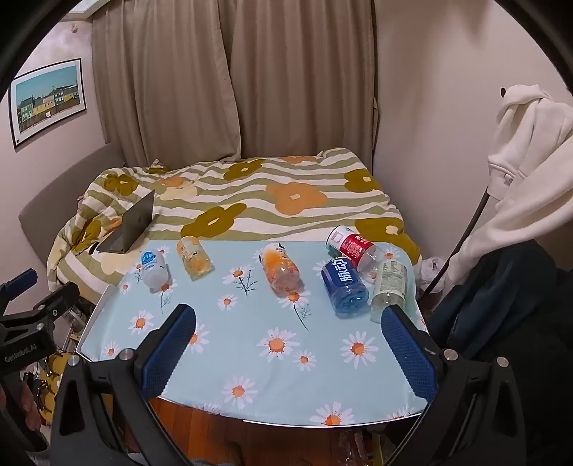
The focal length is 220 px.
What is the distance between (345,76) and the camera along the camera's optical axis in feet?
3.834

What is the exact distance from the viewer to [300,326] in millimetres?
364

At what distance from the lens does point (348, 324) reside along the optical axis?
36.0 cm

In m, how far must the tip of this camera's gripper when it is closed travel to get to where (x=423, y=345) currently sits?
0.080

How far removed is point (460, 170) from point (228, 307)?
863mm

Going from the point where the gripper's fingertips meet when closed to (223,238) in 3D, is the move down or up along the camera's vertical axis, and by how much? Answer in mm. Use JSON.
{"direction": "up", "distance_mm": 59}

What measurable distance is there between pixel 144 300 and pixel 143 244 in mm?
582

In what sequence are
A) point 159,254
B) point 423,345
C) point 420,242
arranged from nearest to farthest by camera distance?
point 423,345 < point 159,254 < point 420,242

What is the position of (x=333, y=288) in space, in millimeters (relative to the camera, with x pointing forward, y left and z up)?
(367, -79, -76)

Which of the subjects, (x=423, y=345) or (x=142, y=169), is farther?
(x=142, y=169)

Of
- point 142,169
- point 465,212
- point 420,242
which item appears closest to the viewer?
point 465,212

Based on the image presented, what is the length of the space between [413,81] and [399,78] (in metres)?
0.161

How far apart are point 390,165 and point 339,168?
0.330 metres

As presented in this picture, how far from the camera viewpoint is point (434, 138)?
2.323 ft

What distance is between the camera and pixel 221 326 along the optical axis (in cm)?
36.7

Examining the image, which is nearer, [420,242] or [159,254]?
[159,254]

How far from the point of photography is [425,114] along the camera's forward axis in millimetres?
720

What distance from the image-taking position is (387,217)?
0.759 metres

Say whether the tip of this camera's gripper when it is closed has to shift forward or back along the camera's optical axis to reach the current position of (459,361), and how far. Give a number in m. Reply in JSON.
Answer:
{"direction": "back", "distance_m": 0.074}

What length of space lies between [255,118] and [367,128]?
0.804 metres

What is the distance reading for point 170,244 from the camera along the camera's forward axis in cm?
54.8

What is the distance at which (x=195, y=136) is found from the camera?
4.605ft

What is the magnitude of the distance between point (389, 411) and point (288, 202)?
0.911 meters

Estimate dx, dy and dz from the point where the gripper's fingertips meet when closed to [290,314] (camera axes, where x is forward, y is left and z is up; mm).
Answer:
(255, -4, -90)

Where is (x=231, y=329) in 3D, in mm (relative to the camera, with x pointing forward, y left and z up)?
(363, 99, -152)

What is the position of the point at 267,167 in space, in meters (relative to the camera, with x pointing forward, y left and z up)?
(1.231, 0.116, 0.445)

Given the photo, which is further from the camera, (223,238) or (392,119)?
(392,119)
